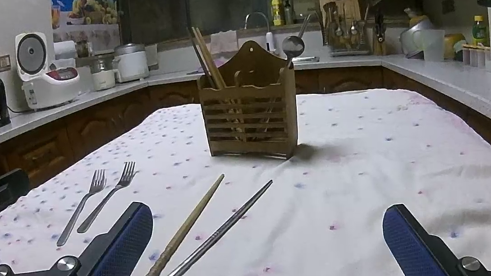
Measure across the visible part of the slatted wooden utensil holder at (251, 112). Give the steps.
Physical span ≈ 18.8 cm
Edges: (244, 43), (250, 153)
Span in pixels = √((250 - 244)² + (153 - 43)²) = 110 px
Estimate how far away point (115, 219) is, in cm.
28.9
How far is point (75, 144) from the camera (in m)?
1.069
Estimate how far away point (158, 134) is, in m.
0.624
